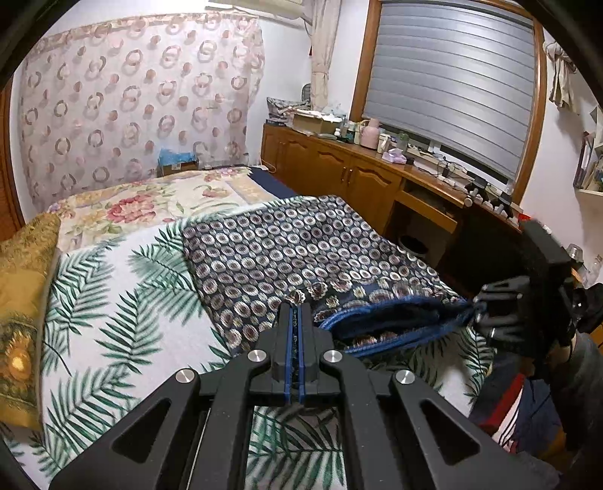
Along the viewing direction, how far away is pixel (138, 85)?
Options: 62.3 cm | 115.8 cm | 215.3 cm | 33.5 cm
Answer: 115.8 cm
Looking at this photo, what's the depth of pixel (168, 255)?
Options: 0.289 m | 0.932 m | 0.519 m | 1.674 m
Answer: 0.289 m
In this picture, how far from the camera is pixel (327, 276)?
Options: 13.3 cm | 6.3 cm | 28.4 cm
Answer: 28.4 cm
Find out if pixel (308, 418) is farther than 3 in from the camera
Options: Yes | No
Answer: Yes
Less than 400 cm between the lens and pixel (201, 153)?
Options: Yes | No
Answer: Yes
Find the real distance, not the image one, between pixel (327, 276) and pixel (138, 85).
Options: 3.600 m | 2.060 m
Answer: 2.060 m
